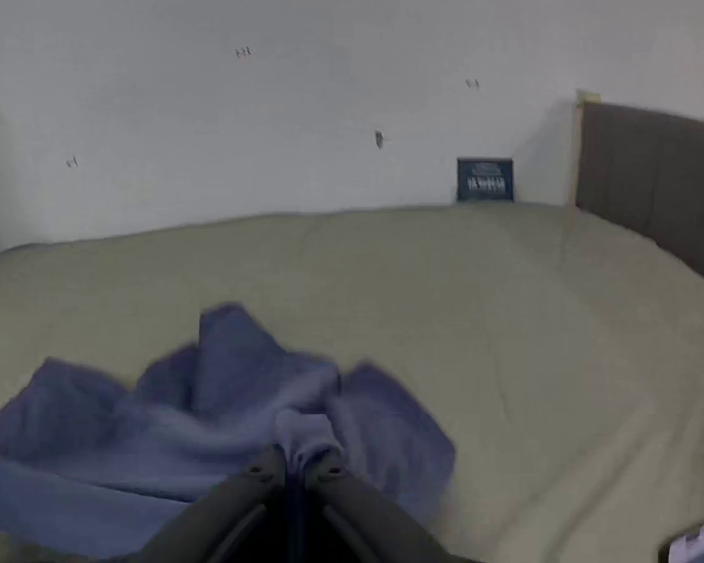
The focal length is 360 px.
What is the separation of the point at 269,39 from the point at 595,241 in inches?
35.72

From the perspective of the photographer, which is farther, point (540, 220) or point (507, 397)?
point (540, 220)

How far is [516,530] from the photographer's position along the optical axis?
0.204 metres

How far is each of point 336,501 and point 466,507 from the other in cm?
21.3

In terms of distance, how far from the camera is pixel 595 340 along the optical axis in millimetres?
379

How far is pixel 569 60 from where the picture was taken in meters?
0.814

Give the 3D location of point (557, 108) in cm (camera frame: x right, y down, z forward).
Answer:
(62.6, -51.0, 88.4)

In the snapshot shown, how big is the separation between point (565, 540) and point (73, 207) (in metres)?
1.403

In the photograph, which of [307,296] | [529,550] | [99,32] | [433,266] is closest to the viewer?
[529,550]

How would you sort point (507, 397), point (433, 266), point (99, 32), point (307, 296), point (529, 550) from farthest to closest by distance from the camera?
point (99, 32) → point (433, 266) → point (307, 296) → point (507, 397) → point (529, 550)

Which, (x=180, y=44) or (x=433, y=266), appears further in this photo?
(x=180, y=44)

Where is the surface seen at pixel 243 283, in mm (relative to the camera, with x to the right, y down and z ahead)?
(-180, 2, 571)

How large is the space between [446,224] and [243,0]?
0.779m

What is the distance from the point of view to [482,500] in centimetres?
23.1

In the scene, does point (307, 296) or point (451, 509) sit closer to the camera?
point (451, 509)

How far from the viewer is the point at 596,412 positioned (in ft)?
0.943

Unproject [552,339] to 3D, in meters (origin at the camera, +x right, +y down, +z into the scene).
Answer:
(0.247, 0.067, 0.394)

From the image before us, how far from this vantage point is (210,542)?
5.5cm

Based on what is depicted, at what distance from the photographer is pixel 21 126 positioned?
783 mm

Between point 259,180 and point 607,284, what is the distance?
0.865 m

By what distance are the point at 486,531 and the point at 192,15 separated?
1162 millimetres

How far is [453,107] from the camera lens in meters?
0.888

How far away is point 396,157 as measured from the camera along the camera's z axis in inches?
37.29
